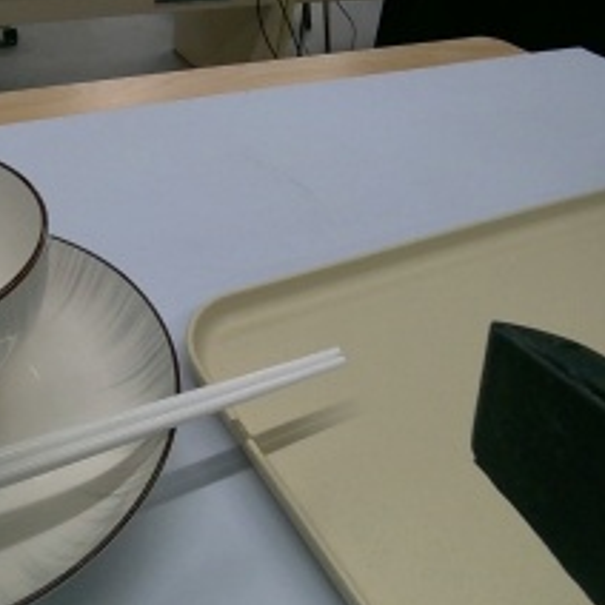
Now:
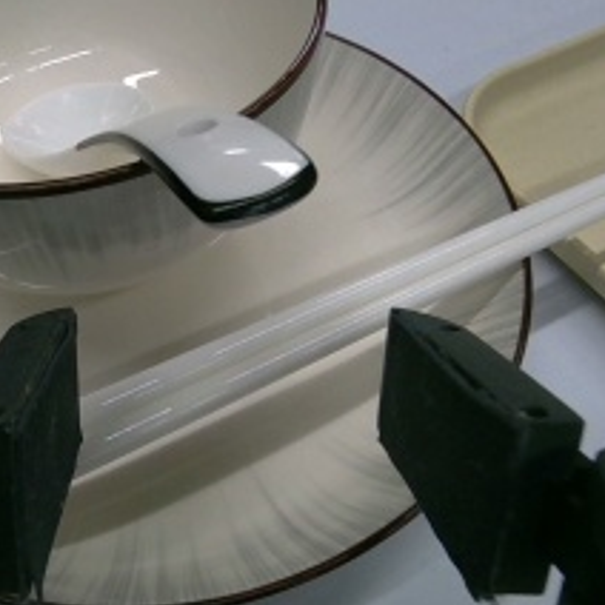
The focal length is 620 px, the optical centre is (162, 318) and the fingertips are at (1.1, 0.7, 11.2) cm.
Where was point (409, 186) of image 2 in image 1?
[133, 370]
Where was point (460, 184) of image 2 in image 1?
[158, 371]
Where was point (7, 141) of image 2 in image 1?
out of view
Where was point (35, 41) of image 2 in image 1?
out of view
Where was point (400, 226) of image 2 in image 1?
[123, 399]
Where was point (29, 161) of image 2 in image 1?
out of view
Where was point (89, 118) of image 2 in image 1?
out of view
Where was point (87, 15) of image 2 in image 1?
out of view
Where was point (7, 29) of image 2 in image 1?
out of view
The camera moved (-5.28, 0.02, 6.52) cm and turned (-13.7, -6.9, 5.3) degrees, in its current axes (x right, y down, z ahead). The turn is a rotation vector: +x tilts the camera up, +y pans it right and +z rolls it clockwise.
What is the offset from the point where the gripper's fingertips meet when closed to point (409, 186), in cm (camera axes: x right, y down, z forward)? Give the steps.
Match in image 1: (133, 370)
Lens distortion: small
Corrected for the turn = (133, 370) rotated by (13.7, 6.9, -5.3) degrees = (206, 220)
Shift in x = 206 - 409 = -203 px
Pixels from centre = 206 - 162 = 44 px
Depth = (focal length × move right - pixels from centre × move ahead) / shift = (620 × (-5.28) - 44 × 6.52) / (-203) = (-3273.6 - 286.88) / (-203) = -3560.48 / (-203) = 17.5 cm
Right of the camera = (x - centre x) × depth / focal length = (409 - 162) × 17.5 / 620 = 7.0 cm
Down from the camera = (y - centre y) × depth / focal length = (186 - 318) × 17.5 / 620 = -3.7 cm
Offset = (right, down, depth) - fingertips = (7.0, -3.7, 17.5) - (1.1, 0.7, 11.2) = (5.9, -4.4, 6.3) cm
Would closing now pinch that exact spot? no
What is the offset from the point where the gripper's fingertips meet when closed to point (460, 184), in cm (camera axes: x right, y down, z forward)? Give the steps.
Match in image 1: (158, 371)
Lens distortion: small
Corrected for the turn = (158, 371) rotated by (13.7, 6.9, -5.3) degrees = (232, 218)
Shift in x = 232 - 460 = -228 px
Pixels from centre = 232 - 162 = 70 px
Depth = (focal length × move right - pixels from centre × move ahead) / shift = (620 × (-5.28) - 70 × 6.52) / (-228) = (-3273.6 - 456.4) / (-228) = -3730 / (-228) = 16.4 cm
Right of the camera = (x - centre x) × depth / focal length = (460 - 162) × 16.4 / 620 = 7.9 cm
Down from the camera = (y - centre y) × depth / focal length = (184 - 318) × 16.4 / 620 = -3.5 cm
Offset = (right, down, depth) - fingertips = (7.9, -3.5, 16.4) - (1.1, 0.7, 11.2) = (6.8, -4.2, 5.2) cm
Would closing now pinch that exact spot? no
